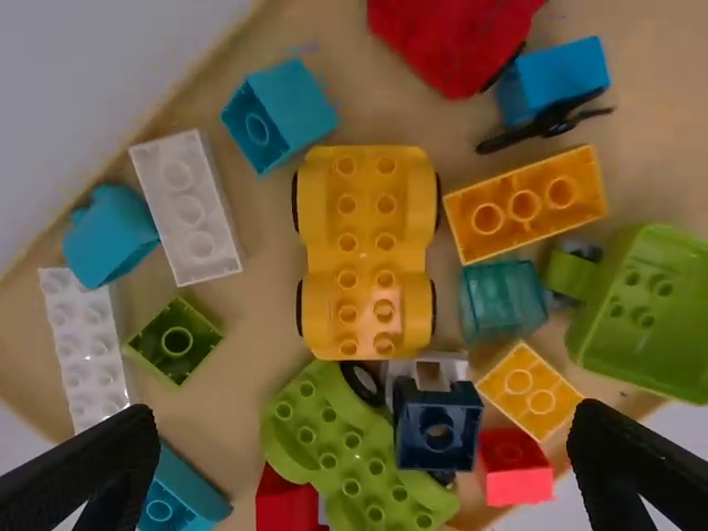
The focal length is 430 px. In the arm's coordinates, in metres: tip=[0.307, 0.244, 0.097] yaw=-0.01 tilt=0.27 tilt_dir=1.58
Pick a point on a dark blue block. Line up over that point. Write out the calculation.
Dark blue block: at (436, 423)
Where the gripper would land: (366, 308)
Error right in the picture ≈ 0.029 m
Error up in the picture ≈ -0.043 m
Picture right, in the arm's axes = (cos(yaw), sin(yaw)) = (cos(-0.01), sin(-0.01)) = (1.000, -0.010)
Picture up, in the arm's axes = (-sin(yaw), cos(yaw)) = (0.010, 1.000)
Move = error right × picture right + error up × picture up = 0.029 × (1.000, -0.010) + (-0.043) × (0.010, 1.000) = (0.029, -0.043) m
Goal = tip + move = (0.307, 0.244) + (0.029, -0.043) = (0.336, 0.201) m
Distance to move = √(0.029² + (-0.043)²) = 0.052 m
Lined up before the move (within 0.02 m)? 0.052 ≥ 0.02, so no
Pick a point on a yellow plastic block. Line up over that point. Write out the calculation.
Yellow plastic block: at (547, 198)
Where the gripper would land: (366, 308)
Error right in the picture ≈ 0.079 m
Error up in the picture ≈ 0.048 m
Picture right, in the arm's axes = (cos(yaw), sin(yaw)) = (cos(-0.01), sin(-0.01)) = (1.000, -0.010)
Picture up, in the arm's axes = (-sin(yaw), cos(yaw)) = (0.010, 1.000)
Move = error right × picture right + error up × picture up = 0.079 × (1.000, -0.010) + 0.048 × (0.010, 1.000) = (0.079, 0.047) m
Goal = tip + move = (0.307, 0.244) + (0.079, 0.047) = (0.386, 0.291) m
Distance to move = √(0.079² + 0.047²) = 0.092 m
Lined up before the move (within 0.02 m)? 0.092 ≥ 0.02, so no
